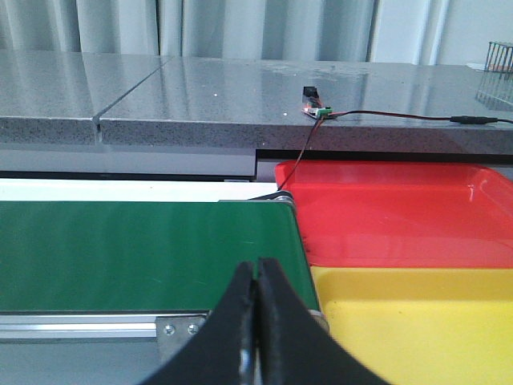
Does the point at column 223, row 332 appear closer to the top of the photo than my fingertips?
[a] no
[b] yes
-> a
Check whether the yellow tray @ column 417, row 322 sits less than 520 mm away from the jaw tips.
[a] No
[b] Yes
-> b
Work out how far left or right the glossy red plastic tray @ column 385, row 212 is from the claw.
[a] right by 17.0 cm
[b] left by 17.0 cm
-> a
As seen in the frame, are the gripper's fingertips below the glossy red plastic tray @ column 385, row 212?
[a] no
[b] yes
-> b
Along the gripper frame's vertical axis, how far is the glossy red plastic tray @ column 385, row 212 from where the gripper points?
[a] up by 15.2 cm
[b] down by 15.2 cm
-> b
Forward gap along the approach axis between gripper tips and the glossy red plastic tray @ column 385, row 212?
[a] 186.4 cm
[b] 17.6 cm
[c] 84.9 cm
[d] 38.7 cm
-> d
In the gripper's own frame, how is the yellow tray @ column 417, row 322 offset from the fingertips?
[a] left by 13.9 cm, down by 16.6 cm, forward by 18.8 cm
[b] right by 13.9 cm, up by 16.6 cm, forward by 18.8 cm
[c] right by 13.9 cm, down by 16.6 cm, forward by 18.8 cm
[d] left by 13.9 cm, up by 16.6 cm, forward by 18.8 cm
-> c
